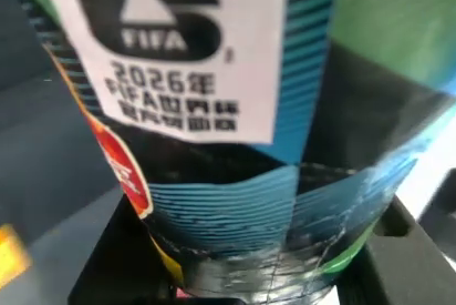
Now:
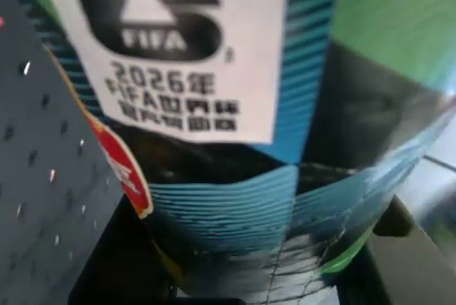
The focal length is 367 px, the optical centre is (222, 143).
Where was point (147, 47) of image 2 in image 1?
on the gripper
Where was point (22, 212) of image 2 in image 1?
[9, 59]
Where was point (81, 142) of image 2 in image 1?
hidden
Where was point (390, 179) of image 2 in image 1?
on the gripper
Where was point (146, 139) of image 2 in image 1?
on the gripper
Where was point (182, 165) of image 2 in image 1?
on the gripper
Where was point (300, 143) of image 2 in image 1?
on the gripper
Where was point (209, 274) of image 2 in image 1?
on the gripper
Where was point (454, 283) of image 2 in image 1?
on the gripper
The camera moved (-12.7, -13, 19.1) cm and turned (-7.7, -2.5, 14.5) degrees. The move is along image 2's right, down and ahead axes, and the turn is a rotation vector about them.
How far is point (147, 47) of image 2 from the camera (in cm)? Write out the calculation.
In image 1: it moves with the camera, so can't triangulate
Depth: about 3.9 cm
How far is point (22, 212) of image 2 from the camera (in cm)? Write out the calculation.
In image 1: (9, 59)
Lens distortion: small
With the camera's turn undone = (9, 59) rotated by (7.7, 2.5, -14.5) degrees = (3, 64)
Parallax in y = 64 - 212 = -148 px
Pixels from centre = 64 - 143 = -79 px
Depth = (focal length * move down - pixels from centre * move ahead) / parallax = (367 * (-13) - (-79) * 19.1) / (-148) = (-4771 - (-1508.9)) / (-148) = -3262.1 / (-148) = 22.0 cm
